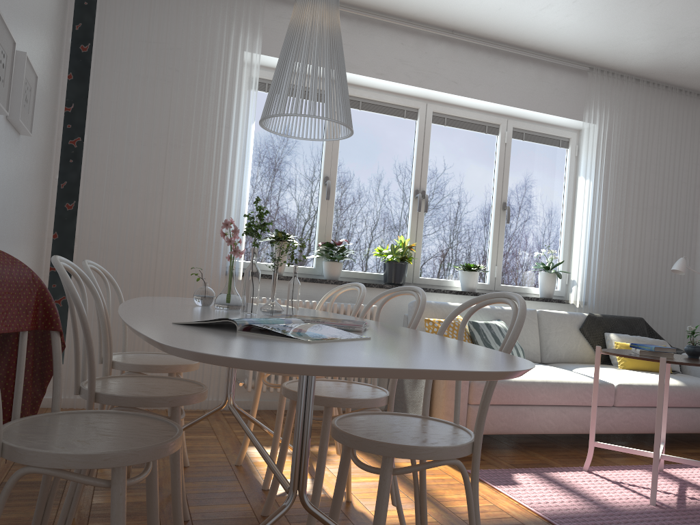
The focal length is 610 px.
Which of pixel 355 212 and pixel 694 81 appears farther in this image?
pixel 694 81

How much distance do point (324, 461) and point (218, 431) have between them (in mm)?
1625

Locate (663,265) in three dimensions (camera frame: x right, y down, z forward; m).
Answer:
(2.76, -0.07, 5.33)

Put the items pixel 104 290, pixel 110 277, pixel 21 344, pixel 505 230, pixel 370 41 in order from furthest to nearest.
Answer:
pixel 505 230, pixel 370 41, pixel 104 290, pixel 110 277, pixel 21 344

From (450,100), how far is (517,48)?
2.23ft

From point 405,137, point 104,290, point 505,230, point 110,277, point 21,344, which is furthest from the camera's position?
point 505,230

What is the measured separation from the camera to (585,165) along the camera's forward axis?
5037 mm

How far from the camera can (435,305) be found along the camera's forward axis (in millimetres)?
4284

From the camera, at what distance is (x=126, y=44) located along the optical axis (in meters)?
3.81

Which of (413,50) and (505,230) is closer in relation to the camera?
(413,50)

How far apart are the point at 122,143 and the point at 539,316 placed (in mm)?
3199

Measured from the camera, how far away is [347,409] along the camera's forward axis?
2.45 m

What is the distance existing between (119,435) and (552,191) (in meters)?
4.68

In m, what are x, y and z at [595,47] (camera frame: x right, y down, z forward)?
(1.91, -1.75, 4.71)

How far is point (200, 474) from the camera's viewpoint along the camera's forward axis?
2733mm

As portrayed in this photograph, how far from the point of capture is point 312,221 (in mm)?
4584

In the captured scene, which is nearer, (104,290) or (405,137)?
(104,290)

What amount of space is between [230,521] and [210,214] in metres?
2.24

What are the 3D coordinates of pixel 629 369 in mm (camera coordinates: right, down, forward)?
(1993, 688, 4326)

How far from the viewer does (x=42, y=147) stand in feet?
10.7

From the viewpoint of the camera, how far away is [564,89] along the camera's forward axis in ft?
16.6

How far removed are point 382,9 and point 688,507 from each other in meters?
3.62

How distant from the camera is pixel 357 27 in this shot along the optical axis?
442 cm
